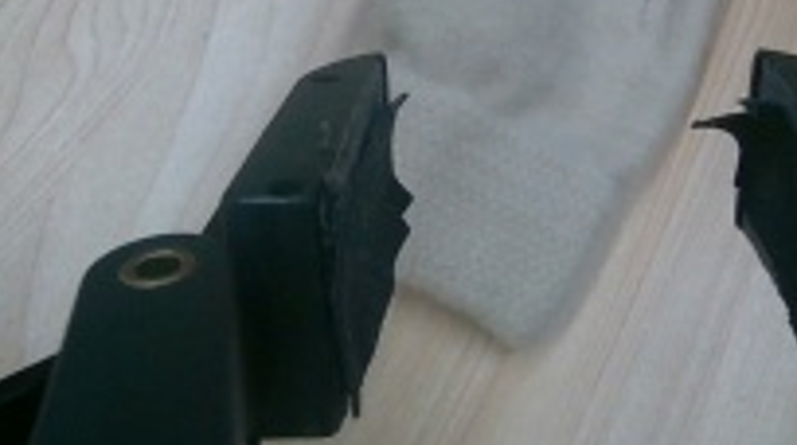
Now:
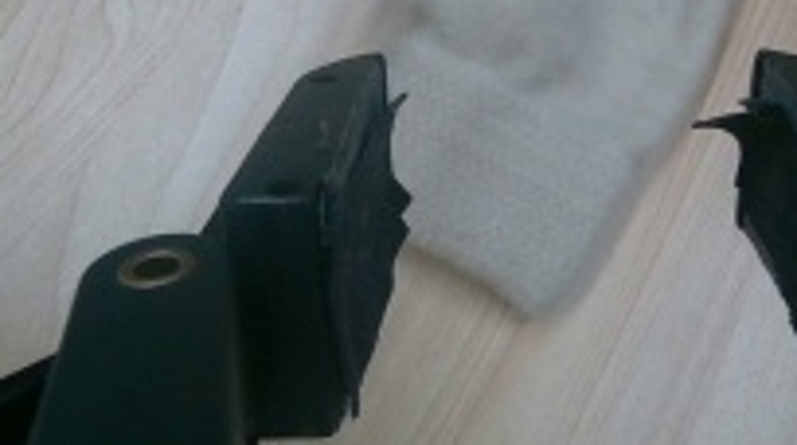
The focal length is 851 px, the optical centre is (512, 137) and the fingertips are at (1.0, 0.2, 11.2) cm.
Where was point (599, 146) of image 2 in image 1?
[580, 169]
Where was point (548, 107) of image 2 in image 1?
[527, 130]
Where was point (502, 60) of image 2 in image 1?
[478, 84]
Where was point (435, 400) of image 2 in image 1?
[419, 436]
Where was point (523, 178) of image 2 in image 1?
[503, 205]
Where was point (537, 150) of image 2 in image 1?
[516, 176]
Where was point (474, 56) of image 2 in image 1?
[450, 81]
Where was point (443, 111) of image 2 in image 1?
[419, 139]
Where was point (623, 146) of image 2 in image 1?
[605, 167]
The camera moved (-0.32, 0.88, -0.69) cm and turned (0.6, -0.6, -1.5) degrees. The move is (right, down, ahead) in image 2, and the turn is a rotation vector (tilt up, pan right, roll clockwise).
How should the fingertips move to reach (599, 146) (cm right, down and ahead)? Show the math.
In image 1: (580, 169)
Lens distortion: small
Without the rotation = (580, 169) rotated by (-0.6, 0.6, 1.5) degrees = (588, 180)
Parallax in y = 180 - 146 = 34 px
Pixels from centre = 180 - 137 = 43 px
Depth = (focal length * move down - pixels from centre * move ahead) / parallax = (851 * 0.88 - 43 * (-0.69)) / 34 = (748.88 - (-29.67)) / 34 = 778.55 / 34 = 22.9 cm
Right of the camera = (x - centre x) * depth / focal length = (599 - 512) * 22.9 / 851 = 2.3 cm
Down from the camera = (y - centre y) * depth / focal length = (146 - 137) * 22.9 / 851 = 0.2 cm
Offset = (right, down, depth) - fingertips = (2.3, 0.2, 22.9) - (1.0, 0.2, 11.2) = (1.3, 0.0, 11.7) cm
Would closing now pinch that exact spot? no
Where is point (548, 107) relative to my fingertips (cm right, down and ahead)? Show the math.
In image 1: (527, 130)
Lens distortion: small
Without the rotation = (527, 130) rotated by (-0.6, 0.6, 1.5) degrees = (536, 139)
Parallax in y = 139 - 107 = 32 px
Pixels from centre = 139 - 137 = 2 px
Depth = (focal length * move down - pixels from centre * move ahead) / parallax = (851 * 0.88 - 2 * (-0.69)) / 32 = (748.88 - (-1.38)) / 32 = 750.26 / 32 = 23.4 cm
Right of the camera = (x - centre x) * depth / focal length = (548 - 512) * 23.4 / 851 = 1.0 cm
Down from the camera = (y - centre y) * depth / focal length = (107 - 137) * 23.4 / 851 = -0.8 cm
Offset = (right, down, depth) - fingertips = (1.0, -0.8, 23.4) - (1.0, 0.2, 11.2) = (0.0, -1.0, 12.2) cm
Would closing now pinch that exact spot? no
